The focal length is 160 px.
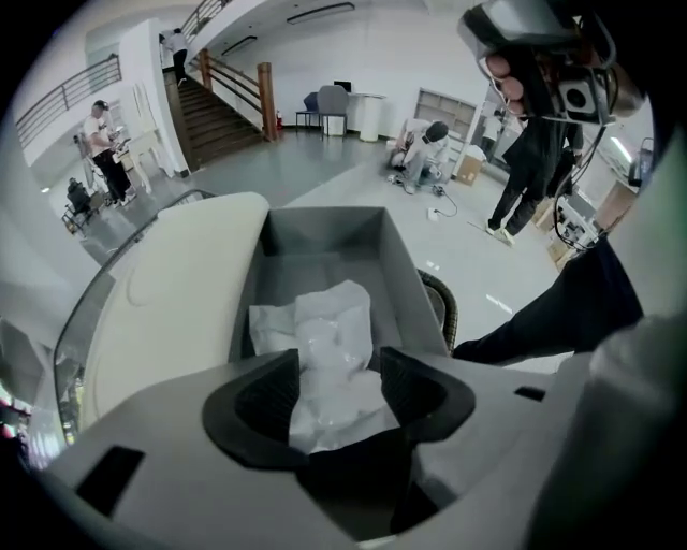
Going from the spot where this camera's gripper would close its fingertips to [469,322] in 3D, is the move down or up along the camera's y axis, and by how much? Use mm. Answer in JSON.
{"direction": "down", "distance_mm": 258}

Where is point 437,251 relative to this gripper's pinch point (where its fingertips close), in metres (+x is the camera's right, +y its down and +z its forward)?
(0.755, -0.227, 1.061)

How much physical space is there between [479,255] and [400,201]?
0.936 meters

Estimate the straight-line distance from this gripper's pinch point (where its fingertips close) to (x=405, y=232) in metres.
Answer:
1.338

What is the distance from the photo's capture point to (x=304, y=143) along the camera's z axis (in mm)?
1890

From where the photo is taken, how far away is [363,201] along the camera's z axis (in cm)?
149.7

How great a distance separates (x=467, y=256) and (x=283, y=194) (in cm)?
151.9

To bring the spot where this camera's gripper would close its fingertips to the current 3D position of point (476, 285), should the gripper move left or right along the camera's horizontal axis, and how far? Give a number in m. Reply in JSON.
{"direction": "right", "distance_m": 1.005}

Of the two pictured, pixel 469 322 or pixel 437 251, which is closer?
pixel 469 322

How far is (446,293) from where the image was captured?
0.557ft

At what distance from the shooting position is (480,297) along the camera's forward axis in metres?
0.956

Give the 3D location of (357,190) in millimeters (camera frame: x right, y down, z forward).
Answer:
(174, -868, 1576)

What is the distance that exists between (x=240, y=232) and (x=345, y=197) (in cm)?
147.5

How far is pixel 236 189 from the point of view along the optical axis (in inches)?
40.74

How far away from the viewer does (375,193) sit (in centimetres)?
160.7

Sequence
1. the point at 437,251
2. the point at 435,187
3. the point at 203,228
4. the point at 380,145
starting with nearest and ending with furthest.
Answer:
the point at 203,228 → the point at 437,251 → the point at 435,187 → the point at 380,145

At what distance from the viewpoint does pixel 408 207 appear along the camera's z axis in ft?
4.961

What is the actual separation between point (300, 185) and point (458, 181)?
2802 mm

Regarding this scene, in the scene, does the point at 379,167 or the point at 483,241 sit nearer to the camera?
the point at 483,241

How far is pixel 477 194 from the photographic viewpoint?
199.6 cm

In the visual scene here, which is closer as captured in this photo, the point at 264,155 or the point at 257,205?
the point at 257,205

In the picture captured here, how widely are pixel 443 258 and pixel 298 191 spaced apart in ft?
3.869

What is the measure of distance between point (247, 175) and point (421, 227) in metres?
1.618

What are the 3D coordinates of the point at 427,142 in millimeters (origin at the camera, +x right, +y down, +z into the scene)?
(915, -1394, 1314)

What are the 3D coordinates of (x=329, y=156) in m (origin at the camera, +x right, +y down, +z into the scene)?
(-0.133, -1.268, 1.521)

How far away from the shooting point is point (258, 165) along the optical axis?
1330mm

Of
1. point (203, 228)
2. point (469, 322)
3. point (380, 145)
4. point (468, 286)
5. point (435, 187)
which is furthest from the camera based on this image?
point (380, 145)
